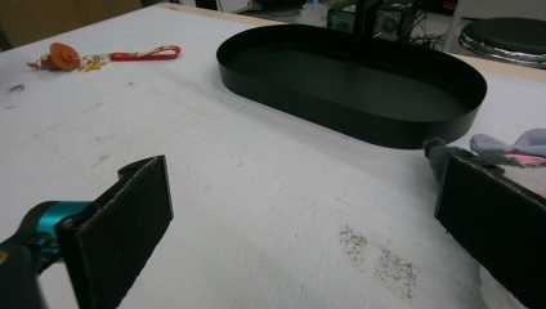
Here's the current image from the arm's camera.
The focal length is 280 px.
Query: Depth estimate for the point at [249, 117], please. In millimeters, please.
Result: 286 millimeters
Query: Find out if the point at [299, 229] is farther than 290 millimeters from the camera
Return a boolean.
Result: false
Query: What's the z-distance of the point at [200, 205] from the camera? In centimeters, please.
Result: 21 centimeters
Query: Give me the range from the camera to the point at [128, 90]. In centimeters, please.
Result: 34 centimeters
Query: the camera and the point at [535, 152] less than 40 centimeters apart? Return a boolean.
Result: true
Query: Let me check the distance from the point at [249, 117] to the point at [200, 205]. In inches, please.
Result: 4 inches
